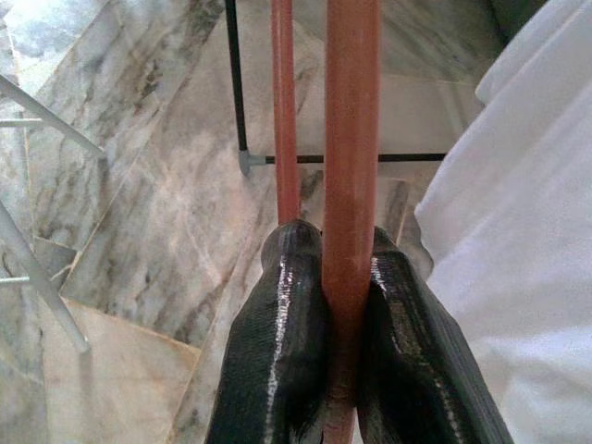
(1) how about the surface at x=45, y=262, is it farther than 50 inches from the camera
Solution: No.
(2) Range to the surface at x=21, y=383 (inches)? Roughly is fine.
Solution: Approx. 26 inches.
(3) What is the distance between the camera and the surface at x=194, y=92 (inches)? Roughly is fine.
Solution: Approx. 36 inches.
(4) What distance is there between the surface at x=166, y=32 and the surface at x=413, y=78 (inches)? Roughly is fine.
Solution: Approx. 26 inches.
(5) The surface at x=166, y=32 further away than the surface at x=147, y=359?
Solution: Yes.
